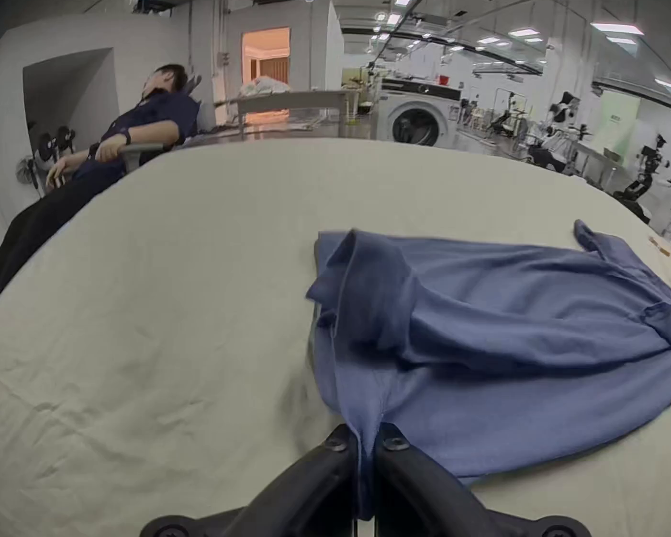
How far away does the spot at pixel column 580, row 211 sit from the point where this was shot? Roughly 52.2 cm from the viewpoint.
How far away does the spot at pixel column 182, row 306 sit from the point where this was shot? Roughly 24.8 cm from the viewpoint.
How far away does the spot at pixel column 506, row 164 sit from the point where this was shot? Roughly 79.2 cm from the viewpoint.
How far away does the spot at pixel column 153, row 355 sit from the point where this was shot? Roughly 20.1 cm from the viewpoint.
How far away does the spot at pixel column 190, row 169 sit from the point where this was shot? Roughly 64.6 cm from the viewpoint.
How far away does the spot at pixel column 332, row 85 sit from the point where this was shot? Roughly 591.7 cm from the viewpoint.
